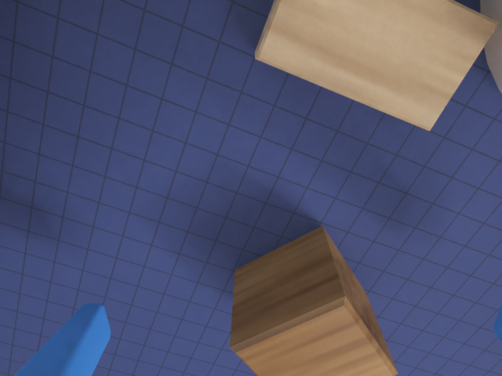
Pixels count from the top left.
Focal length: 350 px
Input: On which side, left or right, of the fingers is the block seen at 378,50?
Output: right
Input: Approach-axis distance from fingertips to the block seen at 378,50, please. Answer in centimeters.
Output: 0.7 centimeters
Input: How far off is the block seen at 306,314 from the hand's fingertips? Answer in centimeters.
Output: 1.2 centimeters
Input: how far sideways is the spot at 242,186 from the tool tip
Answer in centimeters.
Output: left 1.6 centimeters
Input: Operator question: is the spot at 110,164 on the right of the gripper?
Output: no
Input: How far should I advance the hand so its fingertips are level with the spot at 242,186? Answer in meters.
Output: 0.022 meters
